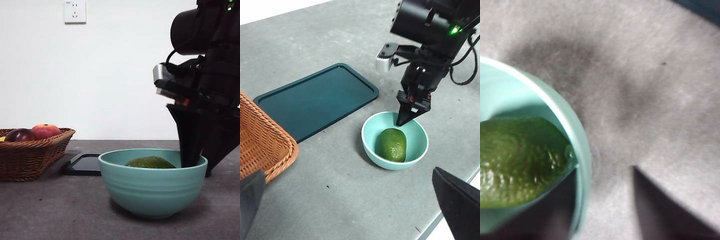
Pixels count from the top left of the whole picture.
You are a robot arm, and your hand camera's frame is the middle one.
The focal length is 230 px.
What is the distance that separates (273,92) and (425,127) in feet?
1.183

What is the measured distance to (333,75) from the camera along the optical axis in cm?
59.8

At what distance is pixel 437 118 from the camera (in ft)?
1.743

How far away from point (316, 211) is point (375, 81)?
0.361 meters

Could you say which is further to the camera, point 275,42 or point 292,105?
point 275,42

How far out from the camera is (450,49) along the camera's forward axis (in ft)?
1.149

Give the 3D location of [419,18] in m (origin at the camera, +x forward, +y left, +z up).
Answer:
(0.329, -0.085, 0.144)

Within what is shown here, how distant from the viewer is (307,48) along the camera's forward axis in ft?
2.227

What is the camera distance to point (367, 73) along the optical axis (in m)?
0.623

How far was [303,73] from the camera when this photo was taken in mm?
599

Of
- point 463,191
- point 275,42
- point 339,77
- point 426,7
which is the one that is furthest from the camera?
point 275,42

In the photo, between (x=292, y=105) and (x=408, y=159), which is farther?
(x=292, y=105)

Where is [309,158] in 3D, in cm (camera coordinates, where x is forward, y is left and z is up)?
(42.8, 9.7, -7.4)

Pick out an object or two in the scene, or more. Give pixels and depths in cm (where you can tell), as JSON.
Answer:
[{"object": "pale teal bowl", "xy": [369, 147]}, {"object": "dark green avocado", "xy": [392, 144], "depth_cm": 41.2}, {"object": "dark rectangular tray", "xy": [317, 98], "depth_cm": 53.5}, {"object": "grey table", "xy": [336, 200], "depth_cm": 38.0}, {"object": "wicker basket", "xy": [261, 145], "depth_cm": 42.0}]

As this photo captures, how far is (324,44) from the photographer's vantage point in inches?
27.62

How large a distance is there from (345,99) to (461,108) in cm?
27.8

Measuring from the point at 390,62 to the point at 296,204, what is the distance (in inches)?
11.16

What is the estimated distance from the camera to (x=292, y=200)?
373 mm
